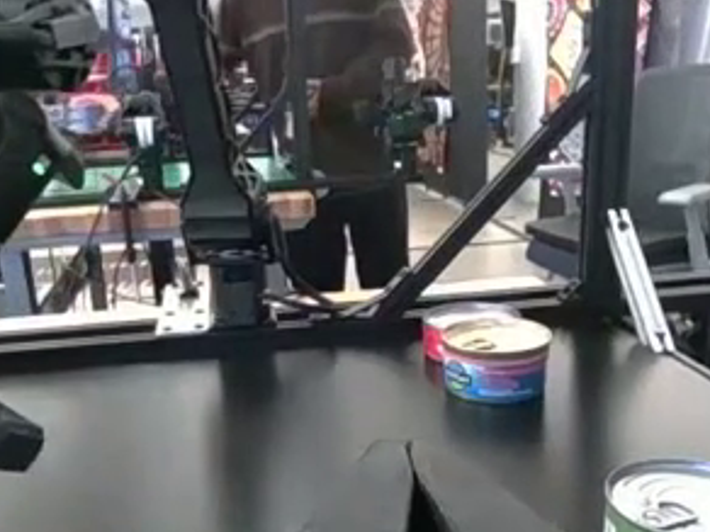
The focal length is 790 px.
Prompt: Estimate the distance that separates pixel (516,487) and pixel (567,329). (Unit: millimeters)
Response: ~344 millimeters.

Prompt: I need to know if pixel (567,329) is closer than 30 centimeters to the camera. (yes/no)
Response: No.

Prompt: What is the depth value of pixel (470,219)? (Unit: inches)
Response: ~32.7 inches.

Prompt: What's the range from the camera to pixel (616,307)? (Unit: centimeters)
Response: ~83.6 centimeters.

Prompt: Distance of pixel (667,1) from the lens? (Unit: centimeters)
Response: ~393.9 centimeters.

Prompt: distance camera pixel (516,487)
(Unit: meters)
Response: ~0.497 meters.

